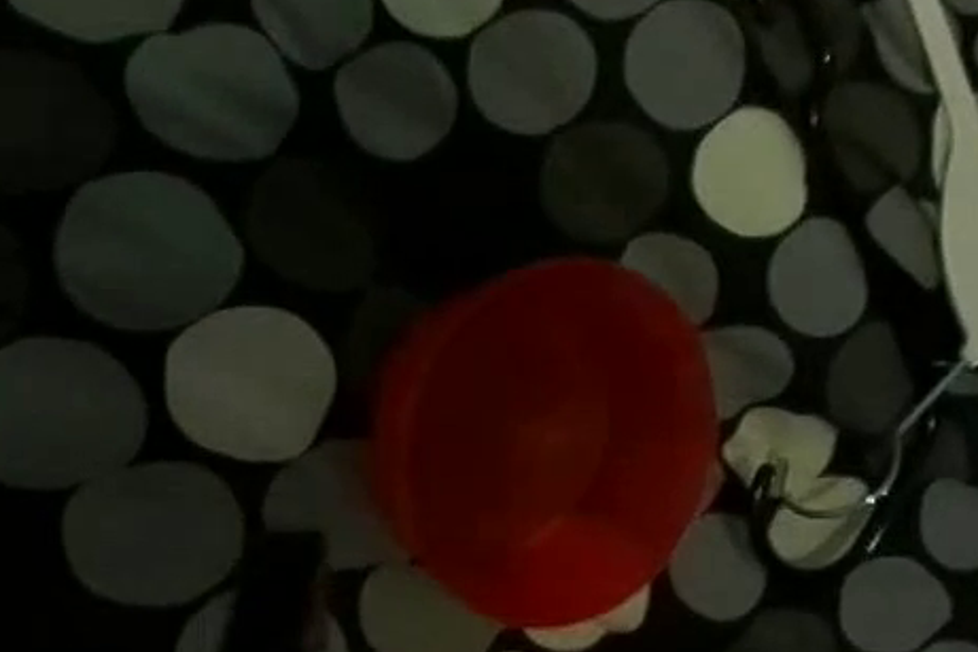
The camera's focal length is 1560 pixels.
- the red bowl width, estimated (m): 0.122
